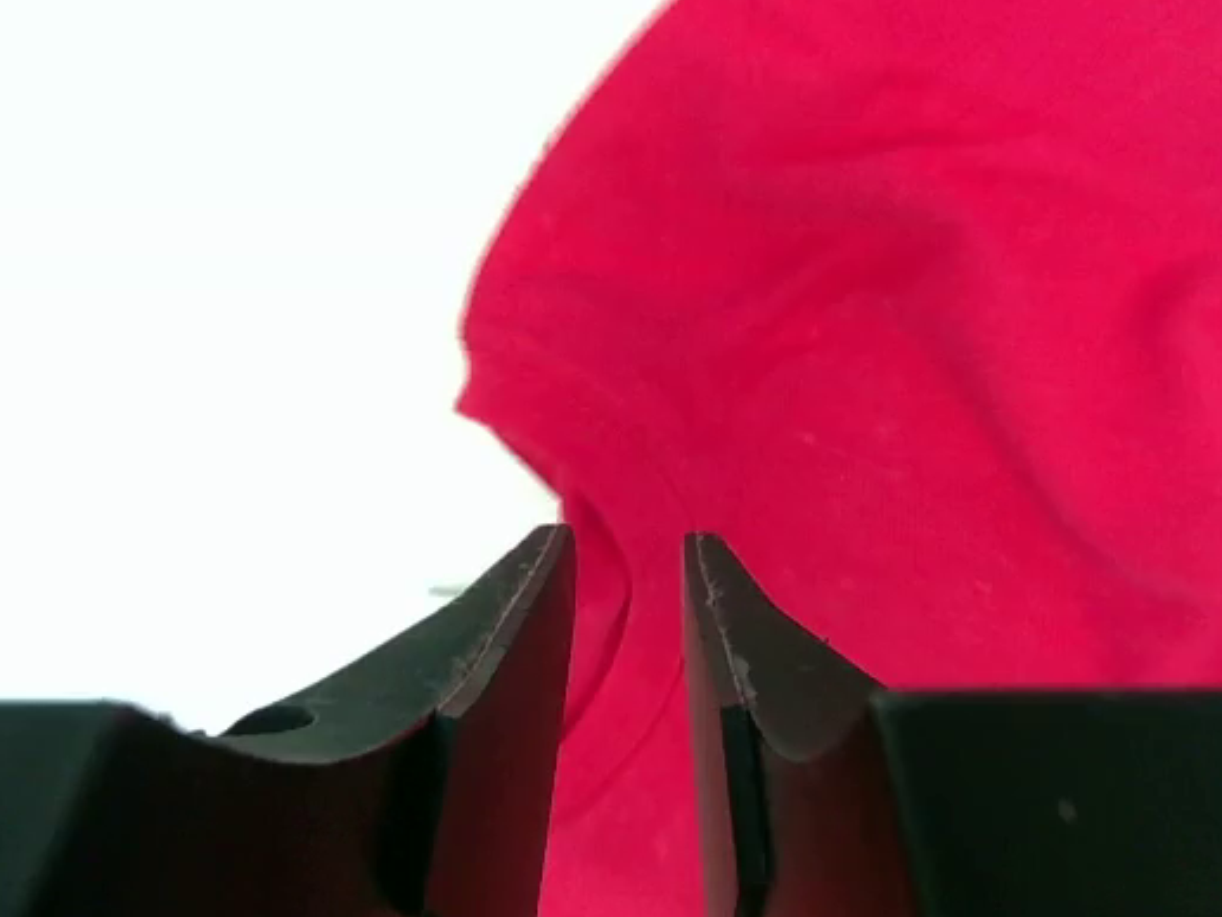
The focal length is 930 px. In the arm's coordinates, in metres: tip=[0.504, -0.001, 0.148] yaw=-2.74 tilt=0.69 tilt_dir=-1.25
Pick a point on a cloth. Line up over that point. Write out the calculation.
Cloth: pixel (967, 266)
Spot straight below the gripper: (613, 423)
Error right in the picture ≈ 0.097 m
Error up in the picture ≈ 0.044 m
Picture right, in the arm's axes = (cos(yaw), sin(yaw)) = (cos(-2.74), sin(-2.74)) = (-0.920, -0.391)
Picture up, in the arm's axes = (-sin(yaw), cos(yaw)) = (0.391, -0.920)
Move = error right × picture right + error up × picture up = 0.097 × (-0.920, -0.391) + 0.044 × (0.391, -0.920) = (-0.072, -0.078) m
New position = tip + move = (0.504, -0.001) + (-0.072, -0.078) = (0.432, -0.079) m
Distance to move = √((-0.072)² + (-0.078)²) = 0.106 m
Lined up before the move (within 0.02 m)? 0.106 ≥ 0.02, so no
